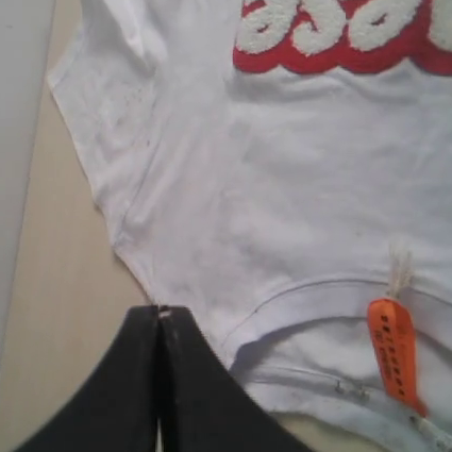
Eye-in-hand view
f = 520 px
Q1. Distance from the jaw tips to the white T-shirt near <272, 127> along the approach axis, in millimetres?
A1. 208 mm

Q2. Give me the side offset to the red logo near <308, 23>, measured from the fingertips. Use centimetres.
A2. right 8.4 cm

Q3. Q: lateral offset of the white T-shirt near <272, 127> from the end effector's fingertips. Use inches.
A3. right 2.7 in

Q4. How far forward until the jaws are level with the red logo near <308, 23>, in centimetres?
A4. 21.1 cm

